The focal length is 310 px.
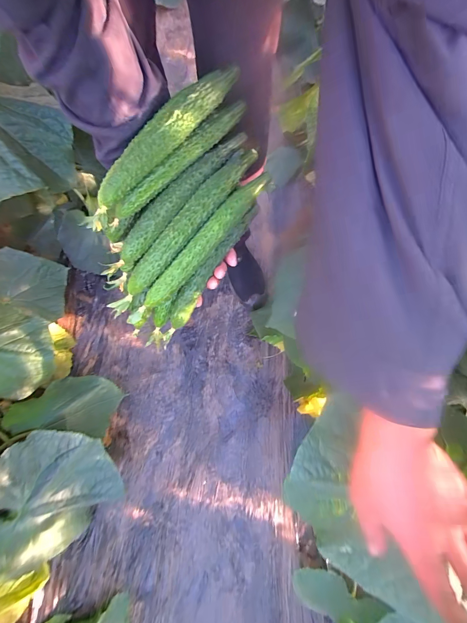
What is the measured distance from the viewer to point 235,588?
2.413 ft

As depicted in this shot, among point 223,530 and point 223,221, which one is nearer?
point 223,221

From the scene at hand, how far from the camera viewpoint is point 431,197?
0.627 feet

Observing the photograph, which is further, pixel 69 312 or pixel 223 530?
pixel 69 312

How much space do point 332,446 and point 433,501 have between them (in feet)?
0.495

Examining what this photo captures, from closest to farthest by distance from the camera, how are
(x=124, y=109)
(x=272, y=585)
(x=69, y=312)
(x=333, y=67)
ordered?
(x=333, y=67) → (x=124, y=109) → (x=272, y=585) → (x=69, y=312)

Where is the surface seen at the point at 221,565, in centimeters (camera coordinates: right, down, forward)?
(-3.0, 62.1, 75.1)

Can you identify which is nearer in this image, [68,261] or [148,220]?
[148,220]

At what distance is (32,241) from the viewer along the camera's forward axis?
95.3 cm

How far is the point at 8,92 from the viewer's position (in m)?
0.566

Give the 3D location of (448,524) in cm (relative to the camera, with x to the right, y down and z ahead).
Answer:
(18.8, 18.6, 26.8)

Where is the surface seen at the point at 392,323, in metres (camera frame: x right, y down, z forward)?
(0.119, 0.009, 0.229)

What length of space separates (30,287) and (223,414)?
0.616 m

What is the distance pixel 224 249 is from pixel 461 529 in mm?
403

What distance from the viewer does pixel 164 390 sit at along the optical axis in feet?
2.870

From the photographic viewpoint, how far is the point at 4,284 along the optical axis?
2.569 feet

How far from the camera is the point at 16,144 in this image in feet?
1.900

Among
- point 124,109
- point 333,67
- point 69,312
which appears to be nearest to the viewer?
point 333,67

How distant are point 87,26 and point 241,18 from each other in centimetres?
20.1

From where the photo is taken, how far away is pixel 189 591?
731 mm

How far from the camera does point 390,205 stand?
204mm

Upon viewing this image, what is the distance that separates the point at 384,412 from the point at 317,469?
0.192 meters

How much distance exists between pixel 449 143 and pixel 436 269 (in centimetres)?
7.7
